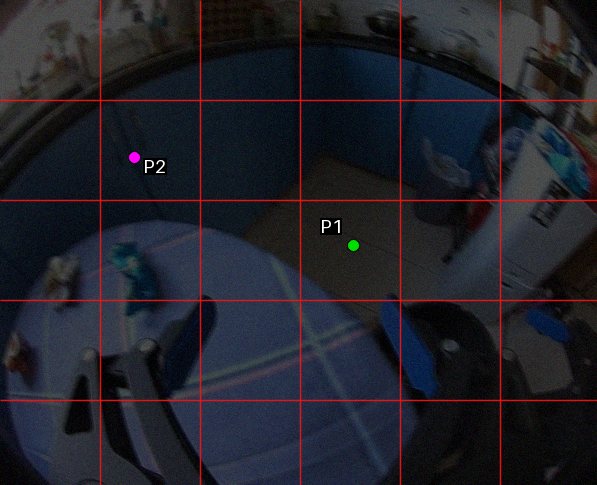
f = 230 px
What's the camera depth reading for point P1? 100.1 centimetres.
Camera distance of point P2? 39.7 centimetres.
